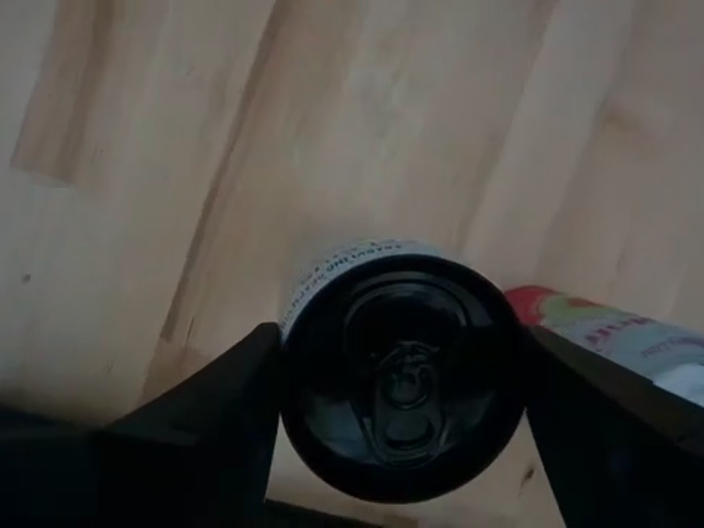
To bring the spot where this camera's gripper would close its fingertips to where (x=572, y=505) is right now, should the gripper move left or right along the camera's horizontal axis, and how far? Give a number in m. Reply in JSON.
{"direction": "right", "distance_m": 0.025}

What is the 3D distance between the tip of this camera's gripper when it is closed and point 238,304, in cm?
15.5

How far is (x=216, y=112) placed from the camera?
0.236 meters

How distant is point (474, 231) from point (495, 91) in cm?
7.5

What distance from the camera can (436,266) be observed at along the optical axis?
9.2 centimetres

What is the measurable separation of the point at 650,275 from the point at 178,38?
0.954 feet

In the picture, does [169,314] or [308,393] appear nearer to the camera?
[308,393]

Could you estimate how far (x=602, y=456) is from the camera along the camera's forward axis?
71 mm

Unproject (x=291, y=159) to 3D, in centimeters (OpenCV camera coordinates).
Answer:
(-3.1, -5.3, 24.3)

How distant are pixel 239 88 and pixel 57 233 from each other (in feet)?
0.370

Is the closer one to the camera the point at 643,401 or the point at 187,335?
the point at 643,401

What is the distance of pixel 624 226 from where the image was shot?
10.75 inches

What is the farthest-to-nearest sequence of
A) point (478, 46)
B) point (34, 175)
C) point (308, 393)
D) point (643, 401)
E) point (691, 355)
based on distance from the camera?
point (478, 46) → point (34, 175) → point (691, 355) → point (308, 393) → point (643, 401)

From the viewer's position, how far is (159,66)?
9.05 inches

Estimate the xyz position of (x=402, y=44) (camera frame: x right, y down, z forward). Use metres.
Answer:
(0.026, -0.113, 0.245)

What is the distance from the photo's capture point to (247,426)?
7.4 centimetres

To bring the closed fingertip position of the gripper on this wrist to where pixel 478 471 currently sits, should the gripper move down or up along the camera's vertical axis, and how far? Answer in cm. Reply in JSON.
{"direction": "down", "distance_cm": 2.2}

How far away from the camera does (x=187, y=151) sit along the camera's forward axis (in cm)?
23.6

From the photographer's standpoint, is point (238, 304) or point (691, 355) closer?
point (691, 355)

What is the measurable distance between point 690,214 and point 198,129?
28.4 centimetres

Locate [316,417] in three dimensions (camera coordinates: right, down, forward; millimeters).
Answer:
(-7, 30, 92)

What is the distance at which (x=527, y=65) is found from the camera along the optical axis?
0.255m

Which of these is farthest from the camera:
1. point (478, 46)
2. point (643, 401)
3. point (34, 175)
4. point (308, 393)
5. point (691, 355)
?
point (478, 46)

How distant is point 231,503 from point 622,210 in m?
0.276

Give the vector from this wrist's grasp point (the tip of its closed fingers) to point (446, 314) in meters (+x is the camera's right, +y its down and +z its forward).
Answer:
(0.006, -0.010, -0.016)

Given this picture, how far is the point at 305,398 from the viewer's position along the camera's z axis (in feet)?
0.301

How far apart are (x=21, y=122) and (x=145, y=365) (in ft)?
0.426
